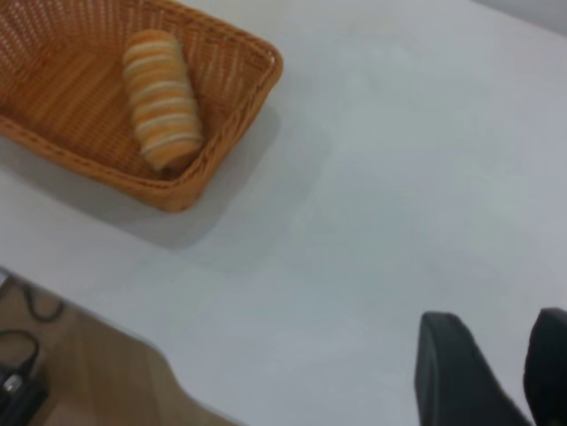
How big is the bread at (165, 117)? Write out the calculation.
Real size ≈ 14.4 cm
Edge pixels: (147, 30), (177, 171)
Size in the image = √((177 − 147)² + (171 − 30)²) = 144 px
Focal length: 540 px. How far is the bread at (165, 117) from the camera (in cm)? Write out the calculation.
Distance from the camera = focal length × real size ÷ size in the image = 540 × 14.4 ÷ 144 = 54.0 cm
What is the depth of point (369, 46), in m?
0.648
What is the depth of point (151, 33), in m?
0.534
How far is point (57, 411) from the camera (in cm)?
120.2
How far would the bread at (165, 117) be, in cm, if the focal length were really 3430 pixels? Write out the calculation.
Distance from the camera = focal length × real size ÷ size in the image = 3430 × 14.4 ÷ 144 = 343.0 cm
